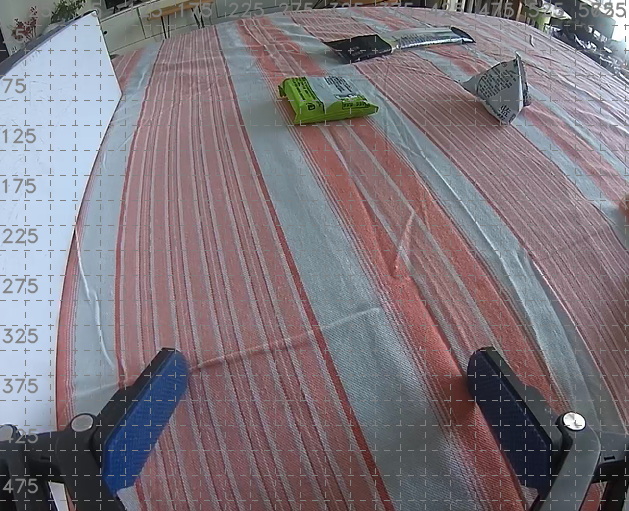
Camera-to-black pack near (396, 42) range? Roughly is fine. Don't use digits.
twenty-eight centimetres
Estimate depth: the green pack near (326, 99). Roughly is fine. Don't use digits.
nineteen centimetres
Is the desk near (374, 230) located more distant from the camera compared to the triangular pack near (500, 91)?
no
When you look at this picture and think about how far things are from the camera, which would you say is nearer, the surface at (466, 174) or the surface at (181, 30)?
the surface at (466, 174)
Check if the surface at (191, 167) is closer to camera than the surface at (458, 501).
no
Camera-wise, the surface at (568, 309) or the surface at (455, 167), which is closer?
the surface at (568, 309)
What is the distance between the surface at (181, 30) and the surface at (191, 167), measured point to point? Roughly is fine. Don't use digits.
two hundred fifty-nine centimetres
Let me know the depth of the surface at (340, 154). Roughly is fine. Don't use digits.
eighteen centimetres
